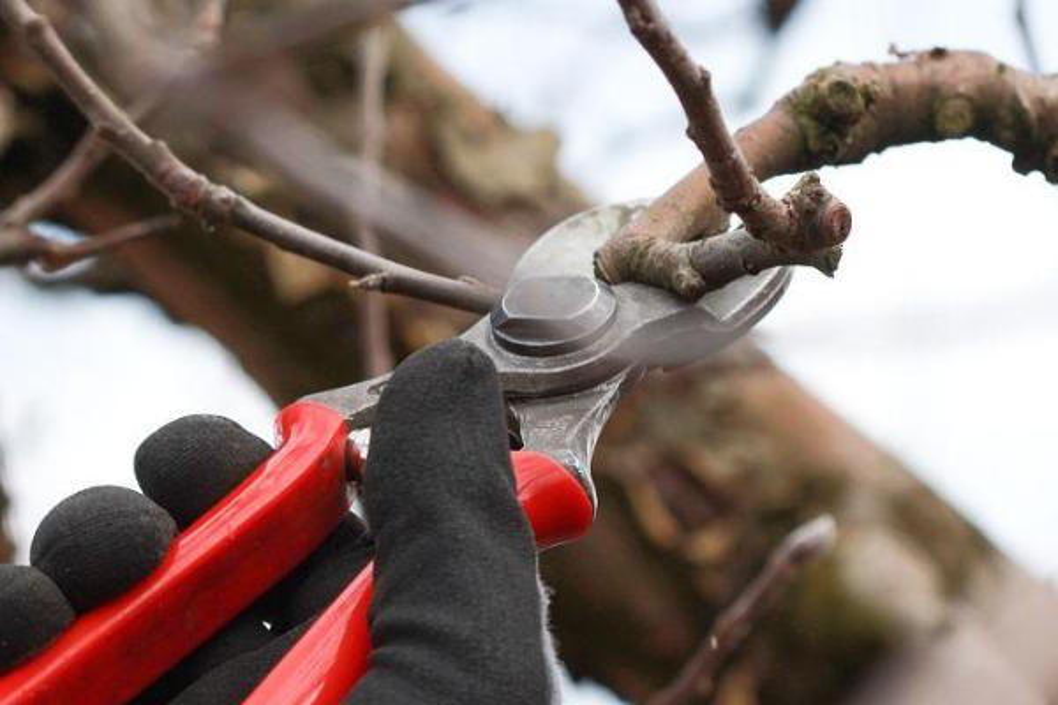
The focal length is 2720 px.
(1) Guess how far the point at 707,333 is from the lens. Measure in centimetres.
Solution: ~43.0 centimetres
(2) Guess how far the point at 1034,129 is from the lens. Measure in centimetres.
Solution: ~47.0 centimetres
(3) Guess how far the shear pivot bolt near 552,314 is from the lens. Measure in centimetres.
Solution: ~43.0 centimetres
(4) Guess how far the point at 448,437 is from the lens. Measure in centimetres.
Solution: ~38.5 centimetres
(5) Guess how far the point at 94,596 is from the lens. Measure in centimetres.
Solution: ~39.0 centimetres
